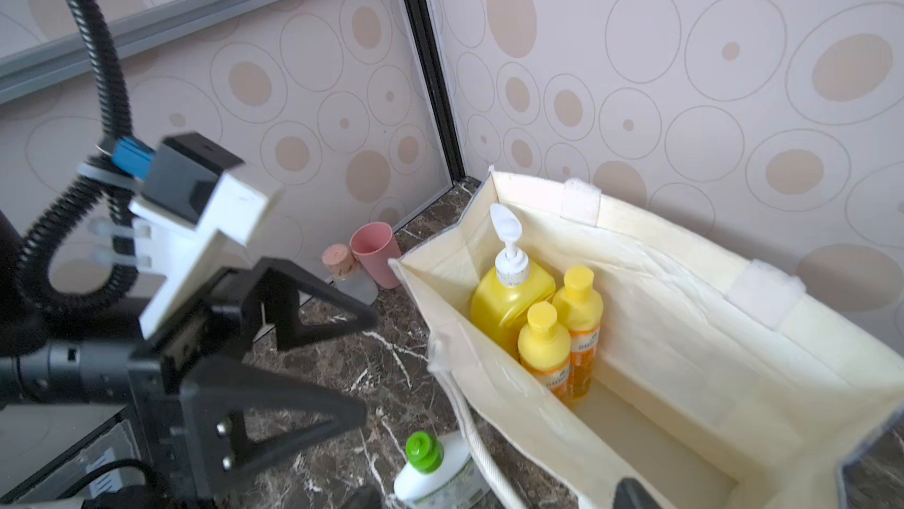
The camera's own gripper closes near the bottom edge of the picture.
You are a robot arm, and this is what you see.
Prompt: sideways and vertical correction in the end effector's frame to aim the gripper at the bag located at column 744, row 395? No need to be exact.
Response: 23 cm right, then 14 cm down

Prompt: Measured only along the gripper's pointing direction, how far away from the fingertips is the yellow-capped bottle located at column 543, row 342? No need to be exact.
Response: 22 cm

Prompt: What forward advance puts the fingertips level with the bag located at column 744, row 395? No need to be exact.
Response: 20 cm

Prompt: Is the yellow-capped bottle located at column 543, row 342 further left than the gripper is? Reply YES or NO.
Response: NO

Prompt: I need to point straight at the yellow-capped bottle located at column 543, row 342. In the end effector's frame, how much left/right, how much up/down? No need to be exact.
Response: 4 cm right, then 10 cm down

